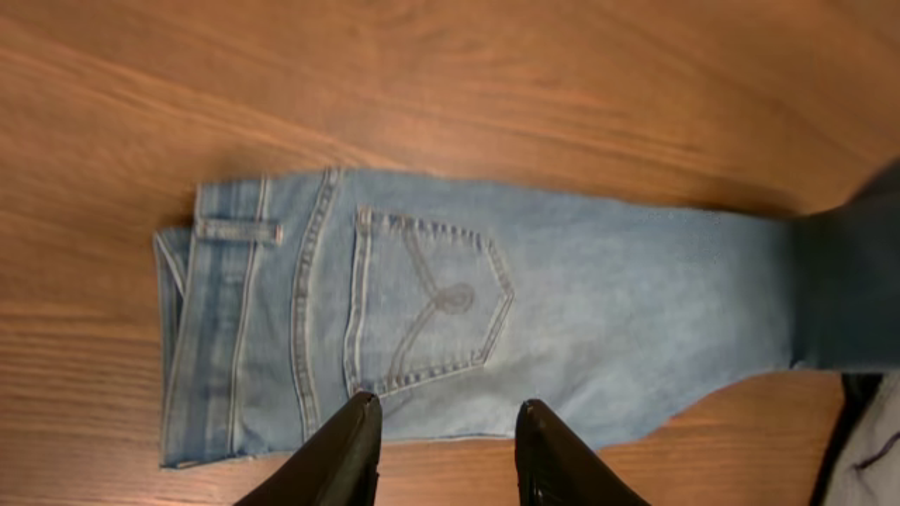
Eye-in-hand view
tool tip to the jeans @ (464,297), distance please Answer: about 29.6 cm
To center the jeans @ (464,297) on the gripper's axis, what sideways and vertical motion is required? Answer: right: 1.1 cm, down: 13.3 cm
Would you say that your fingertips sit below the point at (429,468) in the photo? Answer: no
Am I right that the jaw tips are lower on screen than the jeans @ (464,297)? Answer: yes
